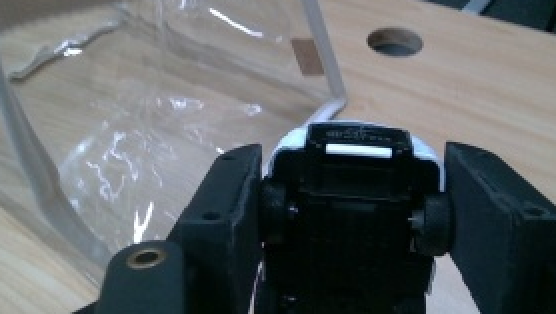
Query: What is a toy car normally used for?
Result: Playing with
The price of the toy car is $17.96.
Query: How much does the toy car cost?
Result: The toy car costs $17.96.
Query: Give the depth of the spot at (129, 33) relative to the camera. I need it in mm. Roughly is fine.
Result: 410 mm
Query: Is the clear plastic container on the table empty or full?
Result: Empty
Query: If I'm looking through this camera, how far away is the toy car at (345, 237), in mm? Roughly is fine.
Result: 93 mm
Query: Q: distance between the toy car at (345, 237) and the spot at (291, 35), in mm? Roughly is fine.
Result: 220 mm
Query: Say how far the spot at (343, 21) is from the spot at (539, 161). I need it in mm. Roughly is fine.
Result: 215 mm
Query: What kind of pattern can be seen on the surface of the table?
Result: The table has a light brown wood-grain pattern.
